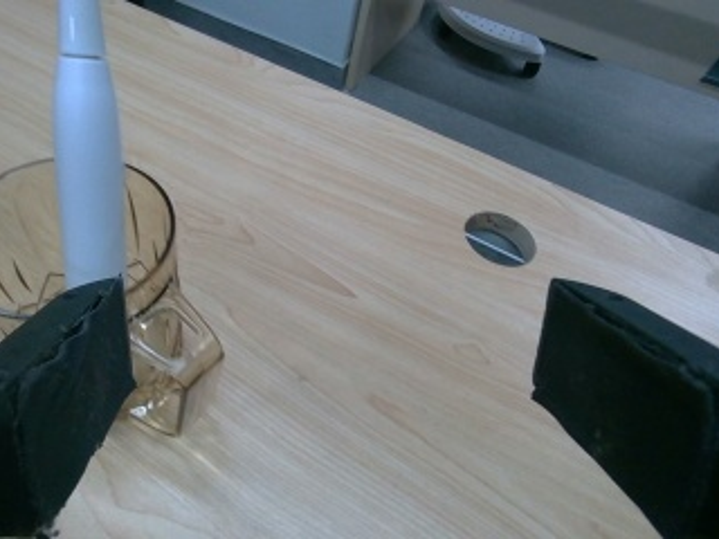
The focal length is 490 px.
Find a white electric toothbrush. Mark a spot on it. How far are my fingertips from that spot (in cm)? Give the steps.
Where the fingertips would meet: at (329, 297), depth: about 11.2 cm
White electric toothbrush: at (88, 158), depth: about 17.2 cm
Forward = object depth - fingertip depth = 17.2 - 11.2 = 6.0 cm
Right of the fingertips: about -8.0 cm
Down from the fingertips: about -4.6 cm
Distance = sqrt(forward^2 + right^2 + down^2) = sqrt(6.0^2 + (-8.0)^2 + (-4.6)^2) = 11.0 cm
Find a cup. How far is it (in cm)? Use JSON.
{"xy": [3, 261], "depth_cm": 19.9}
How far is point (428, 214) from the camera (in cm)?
34.1
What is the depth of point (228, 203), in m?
0.328
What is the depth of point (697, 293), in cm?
32.3
